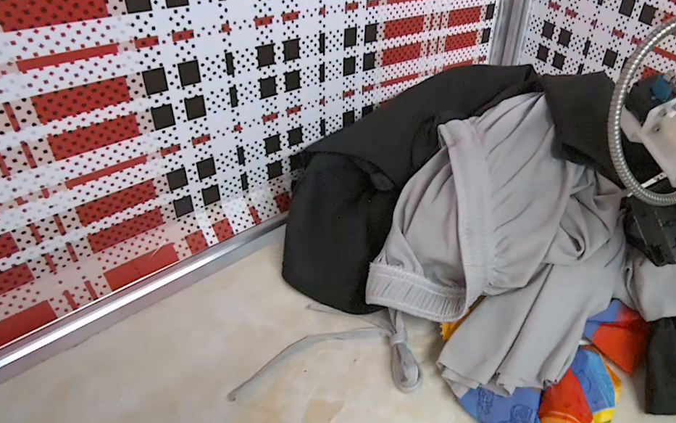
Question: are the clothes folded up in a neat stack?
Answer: no, they're in a messy pile

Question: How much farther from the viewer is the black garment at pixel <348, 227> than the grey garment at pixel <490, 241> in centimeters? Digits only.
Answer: 8.5

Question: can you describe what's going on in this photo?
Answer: a crumpled pile of clothes sits in a corner, with a grey piece with a gathered waistband and a drawstring on top of black and multicolored fabric. the panels behind it have a red, black and white pattern of squares and dots. part of a metal device with a flexible metal hose shows at the right edge.

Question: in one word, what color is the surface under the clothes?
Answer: beige

